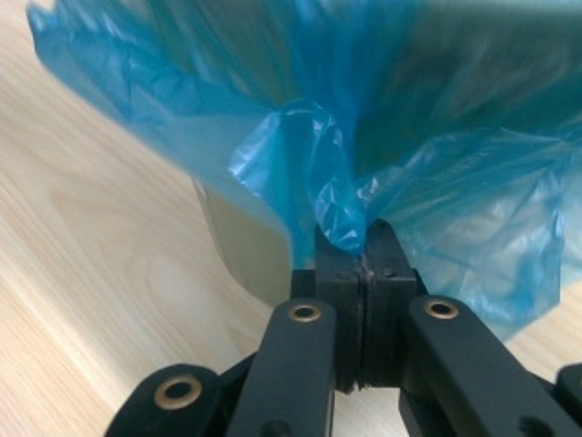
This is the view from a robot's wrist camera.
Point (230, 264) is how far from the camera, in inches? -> 9.7
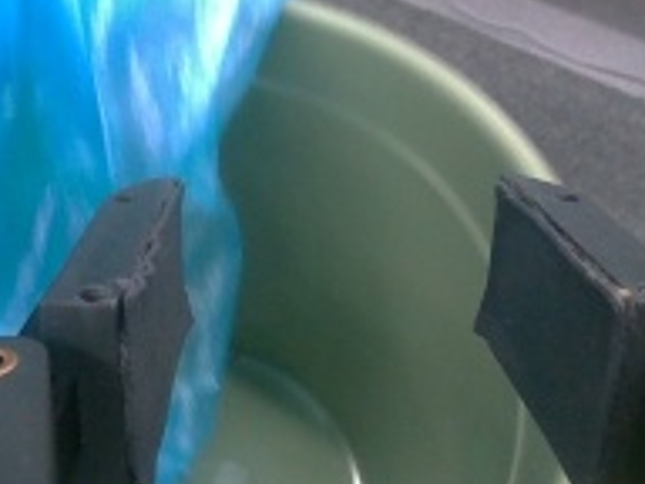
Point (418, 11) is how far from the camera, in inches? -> 63.7
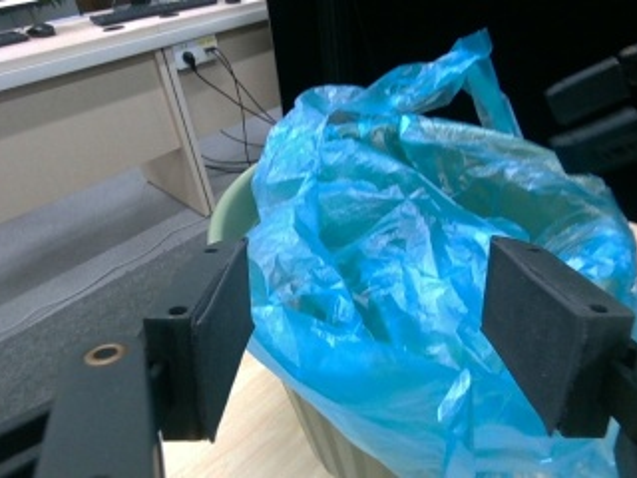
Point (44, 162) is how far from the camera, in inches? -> 53.5
